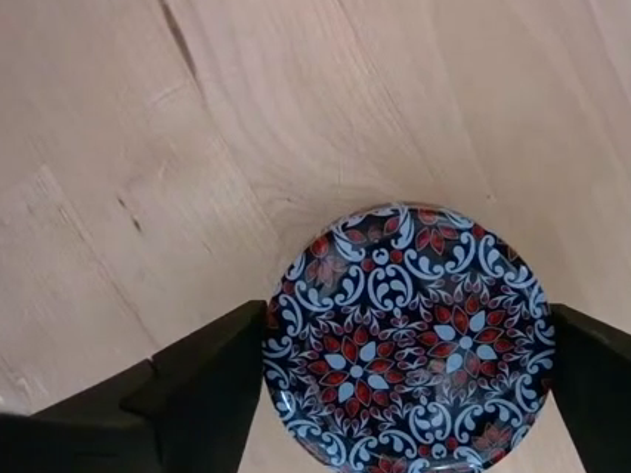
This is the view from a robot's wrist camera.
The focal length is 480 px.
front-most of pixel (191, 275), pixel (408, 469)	Pixel (408, 469)
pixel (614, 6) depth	12.0cm
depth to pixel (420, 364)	9.6cm
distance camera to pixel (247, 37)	13.2cm
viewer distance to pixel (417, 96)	12.8cm
